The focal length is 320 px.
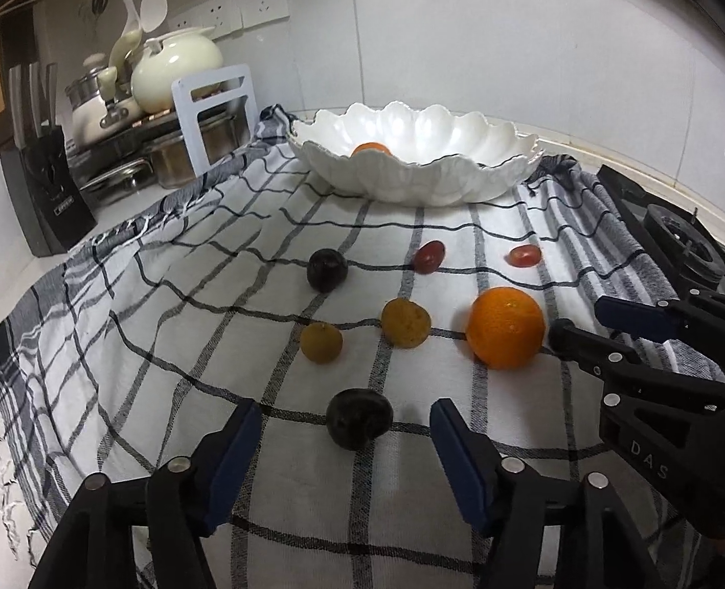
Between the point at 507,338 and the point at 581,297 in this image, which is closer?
the point at 507,338

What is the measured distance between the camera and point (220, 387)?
0.16 m

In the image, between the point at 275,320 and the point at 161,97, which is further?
the point at 161,97

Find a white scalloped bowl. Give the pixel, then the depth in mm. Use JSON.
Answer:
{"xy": [451, 179], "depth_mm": 231}

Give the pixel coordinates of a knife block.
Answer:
(50, 179)

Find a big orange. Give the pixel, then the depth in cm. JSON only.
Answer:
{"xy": [505, 327], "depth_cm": 14.4}

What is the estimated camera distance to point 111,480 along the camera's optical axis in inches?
4.13

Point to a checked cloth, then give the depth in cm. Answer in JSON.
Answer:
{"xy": [170, 302], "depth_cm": 21.1}

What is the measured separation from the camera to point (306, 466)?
0.12 m

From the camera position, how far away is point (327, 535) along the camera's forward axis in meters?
0.10

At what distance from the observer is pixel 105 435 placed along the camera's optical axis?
0.407ft

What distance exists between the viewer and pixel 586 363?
0.12 metres

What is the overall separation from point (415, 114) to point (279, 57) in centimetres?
25.2

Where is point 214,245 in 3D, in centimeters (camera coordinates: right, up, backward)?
(-13.4, 4.7, -26.3)

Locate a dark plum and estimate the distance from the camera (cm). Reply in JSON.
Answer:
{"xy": [359, 418], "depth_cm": 12.2}

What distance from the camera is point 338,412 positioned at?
12.5 centimetres

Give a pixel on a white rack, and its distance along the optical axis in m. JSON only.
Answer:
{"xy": [213, 115], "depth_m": 0.385}

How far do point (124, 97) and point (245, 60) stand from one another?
0.752ft

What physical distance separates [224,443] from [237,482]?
13 millimetres

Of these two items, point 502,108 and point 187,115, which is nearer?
point 187,115

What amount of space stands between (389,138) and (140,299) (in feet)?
1.22

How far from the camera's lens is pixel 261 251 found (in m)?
0.25

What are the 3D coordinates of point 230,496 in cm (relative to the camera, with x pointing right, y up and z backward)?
(-3.7, -5.6, -6.9)
